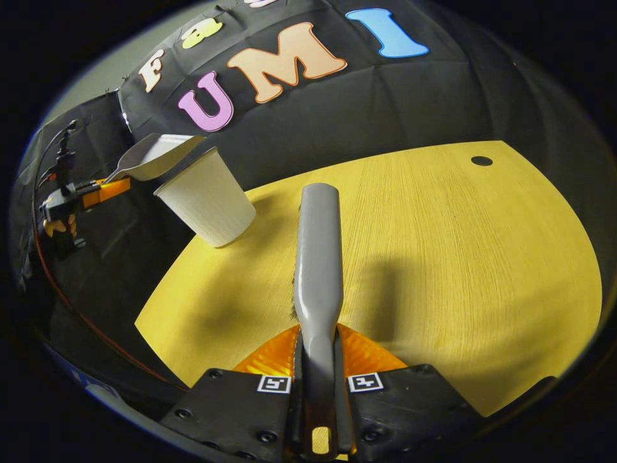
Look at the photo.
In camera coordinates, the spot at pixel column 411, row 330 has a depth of 16.9 cm.
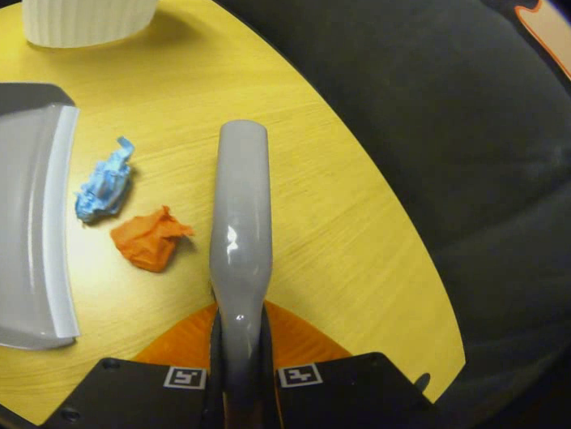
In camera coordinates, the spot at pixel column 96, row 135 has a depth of 15.8 cm.
